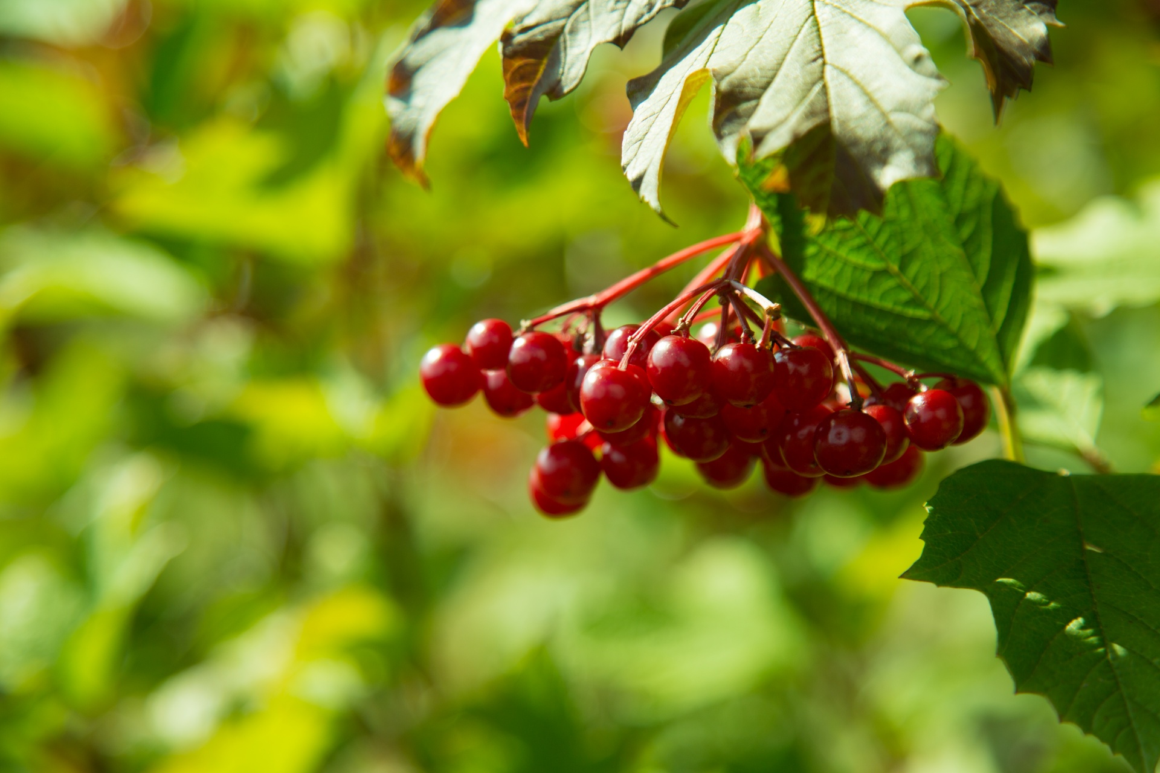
the berry bunch further than 34 centimeters from cam
(yes/no) Answer: no
What is the Euclidean distance between the lobed green leaf near (915, 269) and the red berry near (614, 395)? Measure in cm. Round it. Reply in plain English. Answer: The distance is about 5 centimeters.
camera to the berry stem near (636, 278) distance pls
Measure in cm. Round it. Reply in plain English. Answer: Estimated at 18 centimeters.
How far off is the red berry near (614, 395) from whoever took this picture? Measure in cm. Round it. Reply in plain English. Answer: It's roughly 16 centimeters from the lens.
between the point at (631, 386) and the point at (1134, 285) which is further from camera
Reply in plain English. Answer: I think the point at (1134, 285).
